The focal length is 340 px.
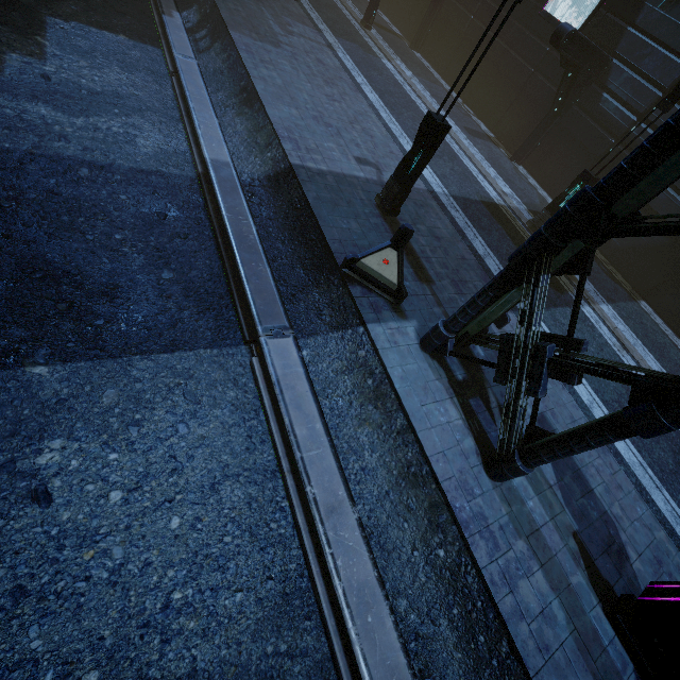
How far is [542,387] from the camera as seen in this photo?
511cm

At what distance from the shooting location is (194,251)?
7.34m

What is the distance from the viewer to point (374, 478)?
231 inches

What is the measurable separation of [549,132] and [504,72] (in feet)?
16.4

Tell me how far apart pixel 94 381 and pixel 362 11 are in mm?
29680

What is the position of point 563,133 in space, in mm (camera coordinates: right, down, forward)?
(10844, -10019, 16484)

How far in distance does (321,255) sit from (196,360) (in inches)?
140

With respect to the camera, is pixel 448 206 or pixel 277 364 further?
pixel 448 206

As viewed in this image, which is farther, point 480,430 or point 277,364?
point 480,430

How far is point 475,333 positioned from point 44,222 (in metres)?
8.48

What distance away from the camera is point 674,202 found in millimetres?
13328

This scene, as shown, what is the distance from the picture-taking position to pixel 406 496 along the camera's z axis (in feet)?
18.6

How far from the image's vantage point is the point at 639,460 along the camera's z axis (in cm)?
800

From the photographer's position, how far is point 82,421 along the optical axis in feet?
15.9

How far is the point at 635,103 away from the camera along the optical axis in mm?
14008

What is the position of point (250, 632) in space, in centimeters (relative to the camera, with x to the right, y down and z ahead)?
(-115, 374, 435)

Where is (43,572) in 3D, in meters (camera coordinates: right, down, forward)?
(-3.41, 2.66, 3.90)

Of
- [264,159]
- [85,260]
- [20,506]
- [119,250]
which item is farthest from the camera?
[264,159]

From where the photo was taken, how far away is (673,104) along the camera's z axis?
9.80 m

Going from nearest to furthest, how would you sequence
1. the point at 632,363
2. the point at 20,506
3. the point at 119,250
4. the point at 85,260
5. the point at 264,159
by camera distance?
the point at 20,506, the point at 85,260, the point at 119,250, the point at 264,159, the point at 632,363

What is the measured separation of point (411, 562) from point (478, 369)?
3992 millimetres

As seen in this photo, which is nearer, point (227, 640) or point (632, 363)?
point (227, 640)

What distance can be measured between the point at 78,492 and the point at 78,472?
26 centimetres
